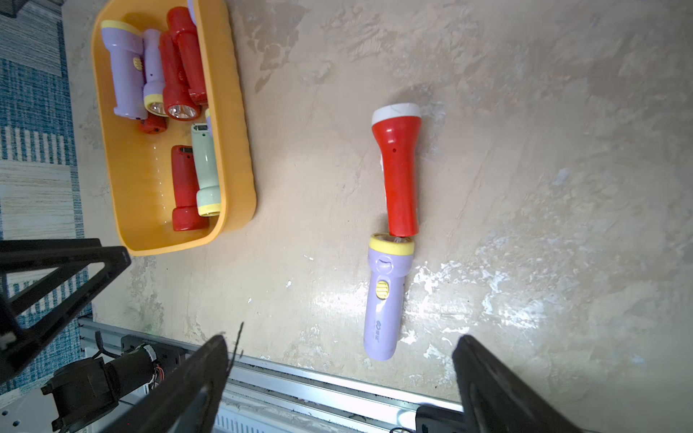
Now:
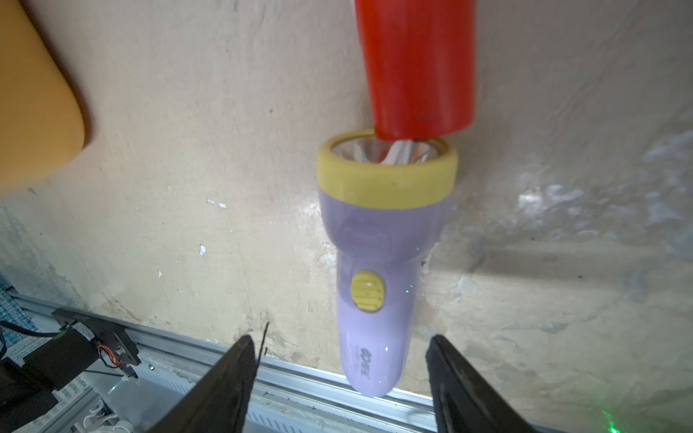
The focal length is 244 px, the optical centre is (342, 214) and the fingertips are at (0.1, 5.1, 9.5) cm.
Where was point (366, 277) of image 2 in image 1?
[382, 282]
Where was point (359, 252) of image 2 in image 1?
[380, 271]
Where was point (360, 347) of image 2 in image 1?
[376, 320]
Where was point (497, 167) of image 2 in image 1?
[432, 252]
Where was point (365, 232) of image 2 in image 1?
[384, 262]
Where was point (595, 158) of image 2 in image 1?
[462, 252]
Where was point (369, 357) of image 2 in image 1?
[380, 326]
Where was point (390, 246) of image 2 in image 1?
[392, 269]
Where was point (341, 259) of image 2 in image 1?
[373, 274]
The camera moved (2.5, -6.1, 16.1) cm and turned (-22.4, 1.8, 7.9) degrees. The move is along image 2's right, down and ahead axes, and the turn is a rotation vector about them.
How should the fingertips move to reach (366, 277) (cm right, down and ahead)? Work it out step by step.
Same point in image 1: (382, 282)
Lens distortion: small, but non-square pixels can throw off triangulation
Depth by eye ≈ 8.8 cm
Right of the camera ≈ 0.9 cm
Down from the camera ≈ 2.1 cm
From the fingertips = (right, down, depth) - fingertips = (0.9, 2.1, 8.8) - (0.1, 5.1, 9.5) = (0.8, -3.0, -0.7) cm
If I closed now, would that point be between the fingertips? no
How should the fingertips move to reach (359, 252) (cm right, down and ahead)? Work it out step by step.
Same point in image 1: (380, 271)
Lens distortion: small, but non-square pixels can throw off triangulation
Depth by eye ≈ 8.3 cm
Right of the camera = (x - centre x) × depth / focal length = (359 - 342) × 8.3 / 244 = 0.6 cm
Down from the camera = (y - centre y) × depth / focal length = (252 - 214) × 8.3 / 244 = 1.3 cm
From the fingertips = (right, down, depth) - fingertips = (0.6, 1.3, 8.3) - (0.1, 5.1, 9.5) = (0.5, -3.8, -1.2) cm
If I closed now, would that point be between the fingertips? no
